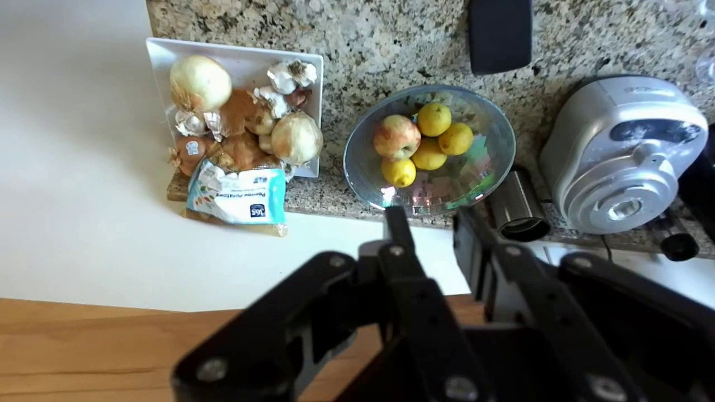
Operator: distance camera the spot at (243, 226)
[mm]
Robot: Roughly 778 millimetres.
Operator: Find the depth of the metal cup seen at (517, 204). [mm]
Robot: Approximately 807 millimetres.
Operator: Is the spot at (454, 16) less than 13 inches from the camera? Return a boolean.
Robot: false
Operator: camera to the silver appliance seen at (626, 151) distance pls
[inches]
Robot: Approximately 25.7 inches.
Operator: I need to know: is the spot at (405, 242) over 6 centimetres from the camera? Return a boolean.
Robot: true
